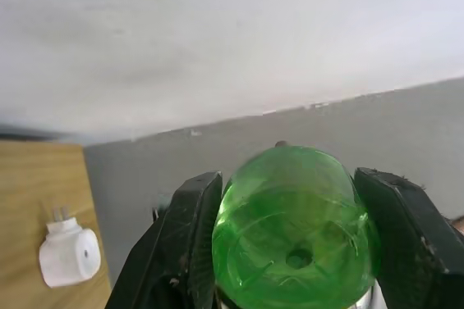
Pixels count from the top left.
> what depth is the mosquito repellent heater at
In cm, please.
34.9 cm
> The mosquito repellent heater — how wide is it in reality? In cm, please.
6.4 cm
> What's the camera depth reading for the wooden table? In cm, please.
34.2 cm
